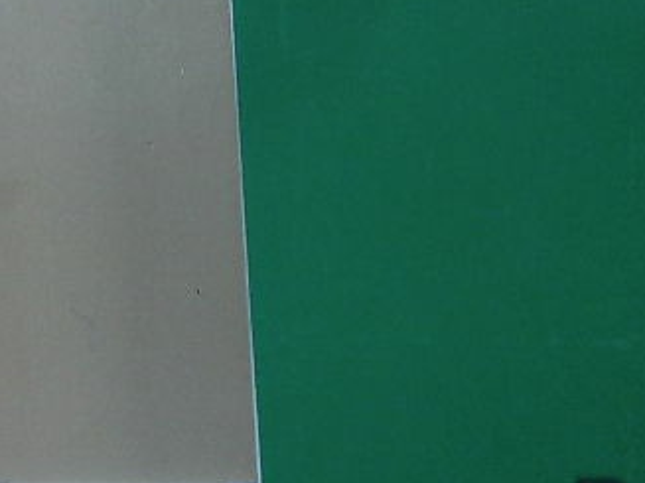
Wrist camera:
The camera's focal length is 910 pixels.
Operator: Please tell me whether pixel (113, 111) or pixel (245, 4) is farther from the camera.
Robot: pixel (113, 111)
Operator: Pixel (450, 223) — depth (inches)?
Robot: 12.5
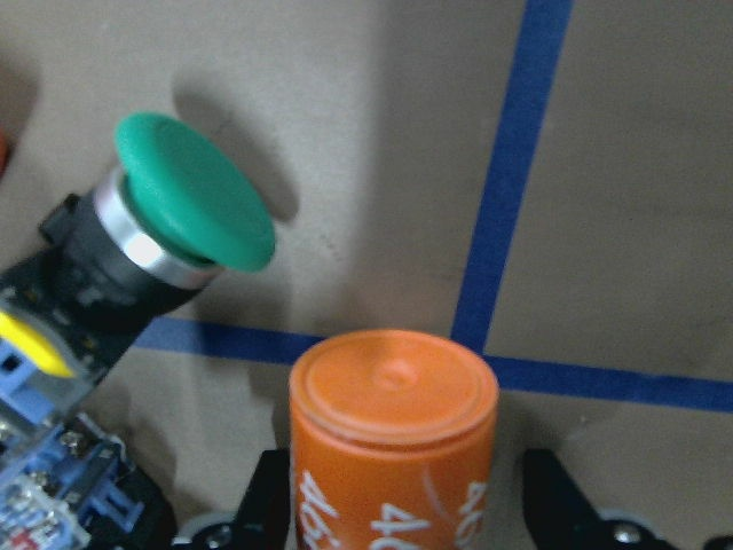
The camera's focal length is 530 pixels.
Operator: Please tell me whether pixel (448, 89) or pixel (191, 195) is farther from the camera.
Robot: pixel (448, 89)
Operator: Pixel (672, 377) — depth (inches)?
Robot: 5.8
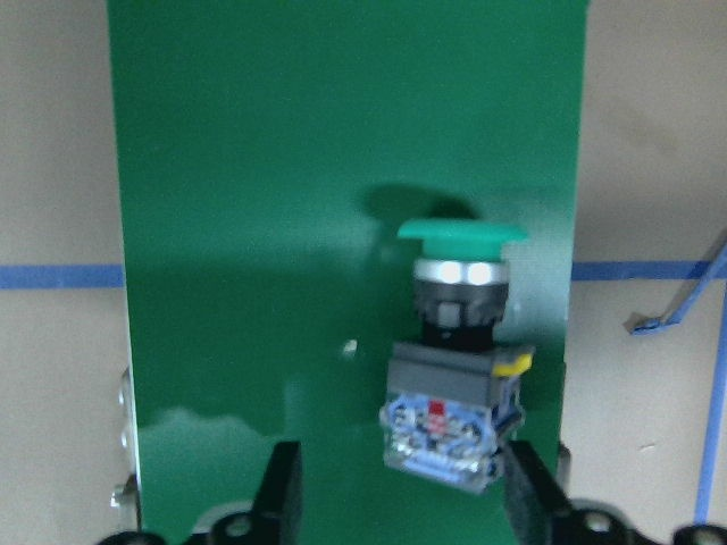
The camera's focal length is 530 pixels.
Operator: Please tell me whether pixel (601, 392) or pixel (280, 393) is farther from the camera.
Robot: pixel (601, 392)
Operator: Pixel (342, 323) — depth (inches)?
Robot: 6.8
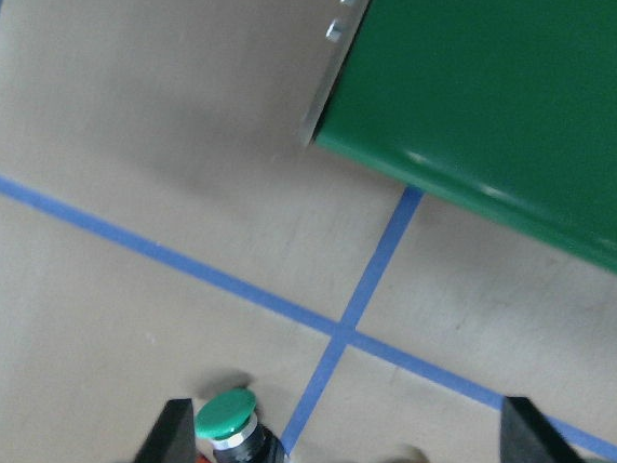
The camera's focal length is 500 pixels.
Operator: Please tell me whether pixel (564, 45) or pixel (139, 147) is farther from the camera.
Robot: pixel (139, 147)
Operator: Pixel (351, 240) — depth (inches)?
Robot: 10.9
